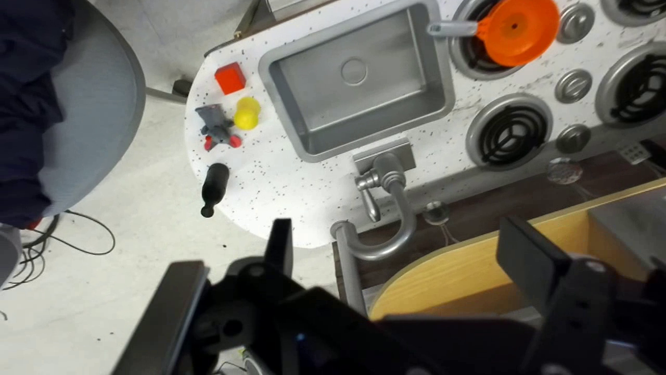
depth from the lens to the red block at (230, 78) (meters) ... 0.49
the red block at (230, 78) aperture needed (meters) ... 0.03
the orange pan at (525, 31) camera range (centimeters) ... 48
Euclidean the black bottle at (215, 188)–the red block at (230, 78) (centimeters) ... 15
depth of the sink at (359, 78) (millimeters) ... 602
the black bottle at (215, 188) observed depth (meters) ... 0.54
